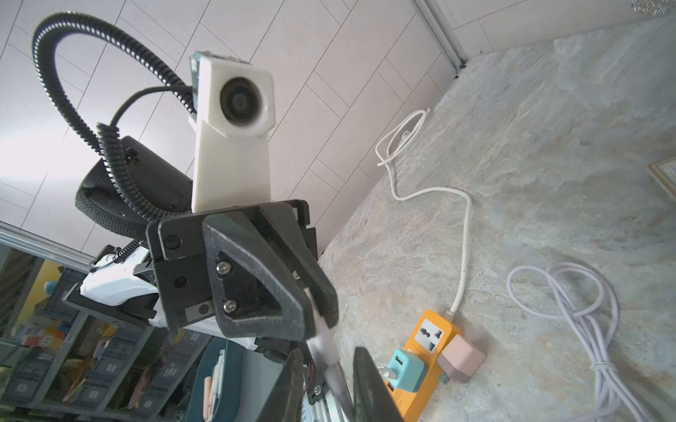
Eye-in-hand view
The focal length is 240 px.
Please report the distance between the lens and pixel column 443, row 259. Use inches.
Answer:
16.4 inches.
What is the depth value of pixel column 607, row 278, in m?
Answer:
0.254 meters.
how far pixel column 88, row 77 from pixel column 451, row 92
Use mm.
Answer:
865 millimeters.
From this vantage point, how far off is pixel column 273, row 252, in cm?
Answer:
10.7 centimeters.
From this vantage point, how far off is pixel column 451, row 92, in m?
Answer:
0.617 meters.
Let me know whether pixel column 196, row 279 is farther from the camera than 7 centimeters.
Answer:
Yes.
